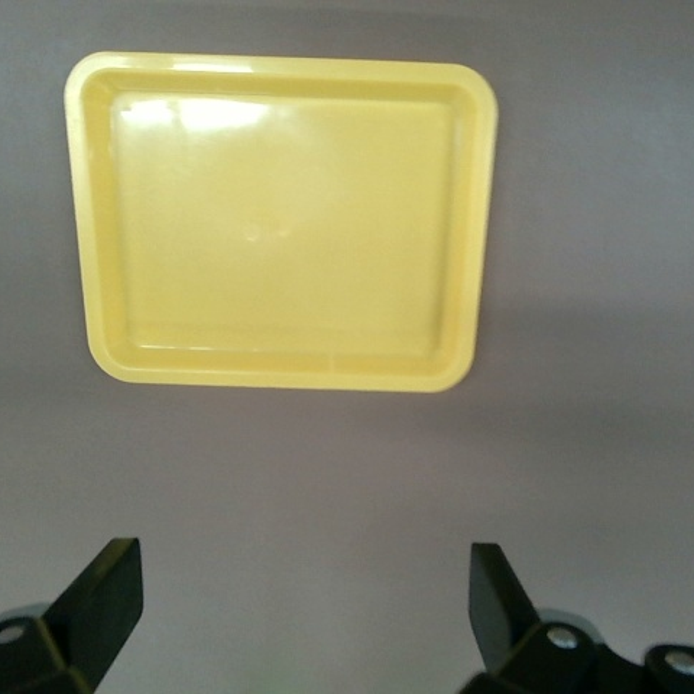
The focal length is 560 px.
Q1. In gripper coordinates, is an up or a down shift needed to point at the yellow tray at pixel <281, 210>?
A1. Up.

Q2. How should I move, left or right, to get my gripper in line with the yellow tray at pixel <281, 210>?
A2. Left.

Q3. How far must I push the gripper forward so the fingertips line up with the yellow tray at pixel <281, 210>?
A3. 33.0 cm.

